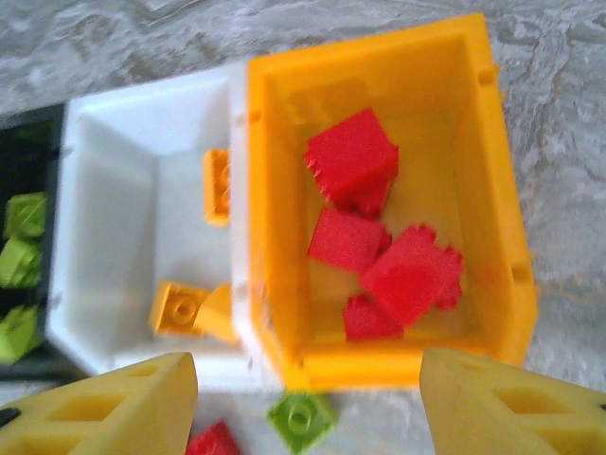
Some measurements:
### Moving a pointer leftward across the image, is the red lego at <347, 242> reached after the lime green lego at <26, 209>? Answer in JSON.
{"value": "no"}

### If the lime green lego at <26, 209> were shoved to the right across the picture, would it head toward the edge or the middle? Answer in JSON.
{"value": "the middle"}

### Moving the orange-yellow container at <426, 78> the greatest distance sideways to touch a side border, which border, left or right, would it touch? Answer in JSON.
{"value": "left"}

